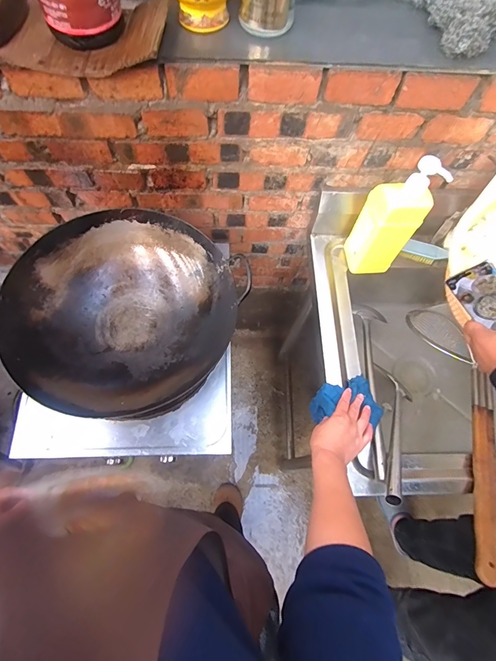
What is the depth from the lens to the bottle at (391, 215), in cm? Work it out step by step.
Edge pixels: (436, 156), (349, 271)
True size across the view ~ 28.3 cm
Apparent size = sqrt((436 - 349)**2 + (271 - 156)**2) = 144 px
Focal length ~ 350 px
Depth = focal length * true size / apparent size = 350 * 28.3 / 144 = 68.8 cm
